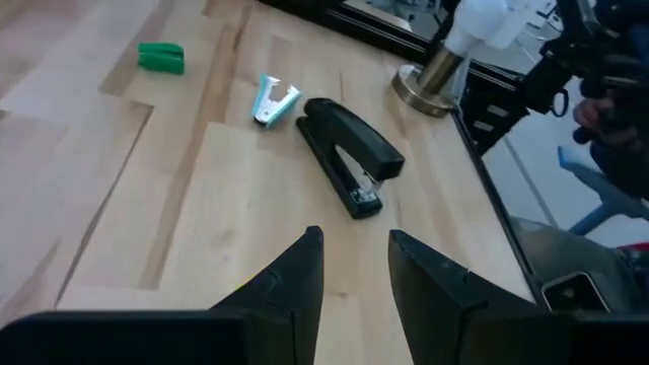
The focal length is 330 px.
distance to the spot at pixel x=382, y=56 minus distance to the spot at pixel x=264, y=294 ... 459 mm
the spot at pixel x=397, y=348 depth ... 241 mm
the spot at pixel x=452, y=167 depth ... 393 mm
farther target (the spot at pixel x=498, y=98, the spot at pixel x=123, y=214) ... the spot at pixel x=498, y=98
sensor-to-spot at pixel x=480, y=117 distance ... 632 mm
point-to-point distance the spot at pixel x=264, y=294–the spot at pixel x=452, y=167 ... 370 mm
